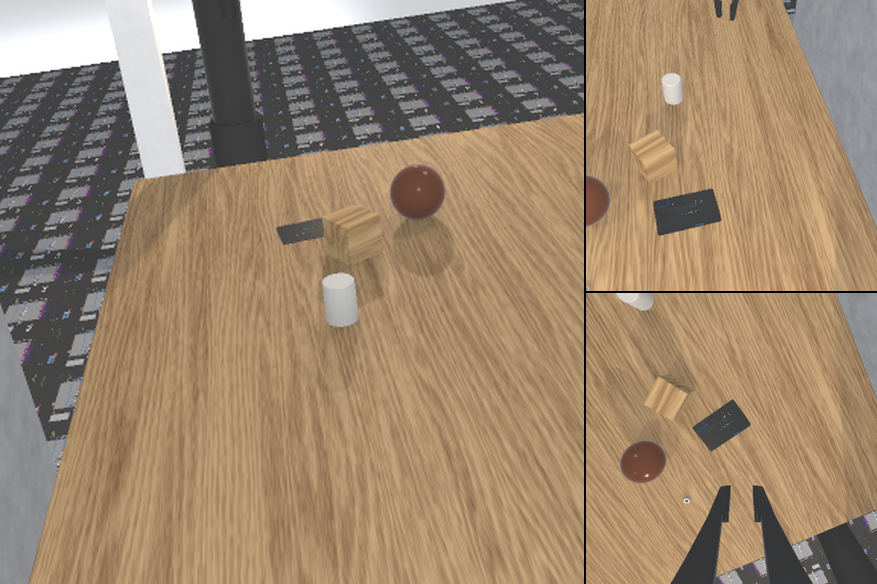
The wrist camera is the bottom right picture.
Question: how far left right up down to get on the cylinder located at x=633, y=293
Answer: Left 14.0 centimeters; up 13.1 centimeters.

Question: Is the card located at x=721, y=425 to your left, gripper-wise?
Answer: Yes.

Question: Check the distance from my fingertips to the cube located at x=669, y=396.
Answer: 24.8 centimeters.

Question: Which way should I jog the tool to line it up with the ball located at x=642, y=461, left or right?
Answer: Left.

